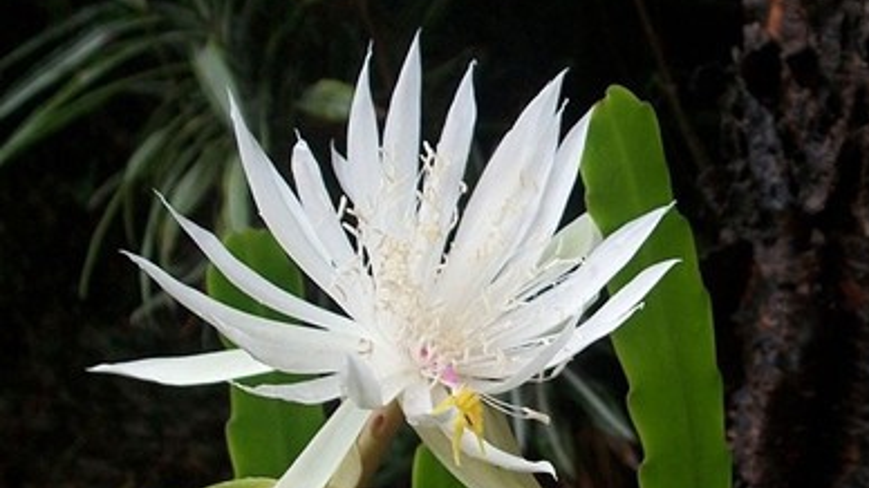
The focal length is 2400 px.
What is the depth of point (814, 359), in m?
0.845
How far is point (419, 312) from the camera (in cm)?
61.5
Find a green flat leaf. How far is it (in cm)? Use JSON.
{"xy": [670, 437], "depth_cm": 70.0}
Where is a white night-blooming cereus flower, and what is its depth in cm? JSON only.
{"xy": [415, 294], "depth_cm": 61.5}
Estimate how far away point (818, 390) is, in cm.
85.3
